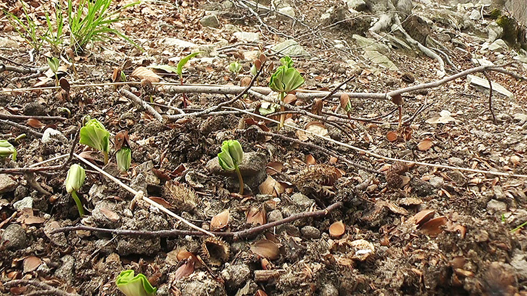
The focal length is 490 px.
In the real world, how long is the green seedling sprout located at (x=285, y=81)? Roughly is fine.

77mm.

Which is at less depth: the unfurling green leaf located at (x=95, y=135) or the gray stone located at (x=486, y=85)?

The unfurling green leaf.

Can you tell how far the green seedling sprout located at (x=285, y=81) is from the camera? Roughly is fine.

512mm.

Teleop here, how wide is the unfurling green leaf located at (x=95, y=135) so I can set the jaws? Roughly is fine.

22mm.

What's the actual width across the green seedling sprout located at (x=285, y=81)? Roughly is fine.

35mm.

From end to end, how long is the dry stick located at (x=193, y=233)? Roughly is fine.

227mm.

Estimate the camera's range to the dry stick located at (x=193, y=233). Roughly is fine.

373mm.

From the gray stone located at (x=486, y=85), how far is the green seedling sprout located at (x=285, y=81)? Roughly is fine.

436mm.

